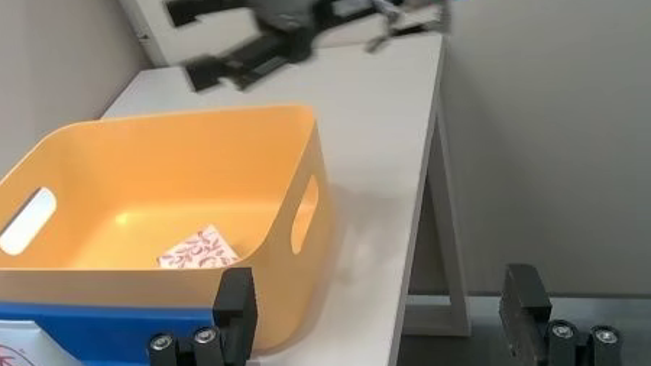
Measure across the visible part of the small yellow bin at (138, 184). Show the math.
Actual size ~ 30.5 cm
Opposite edges: (6, 175), (330, 236)
Apparent size = sqrt((330 - 6)**2 + (236 - 175)**2) = 330 px
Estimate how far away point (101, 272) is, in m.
0.43
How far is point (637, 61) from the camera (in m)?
0.77
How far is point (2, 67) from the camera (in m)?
0.66
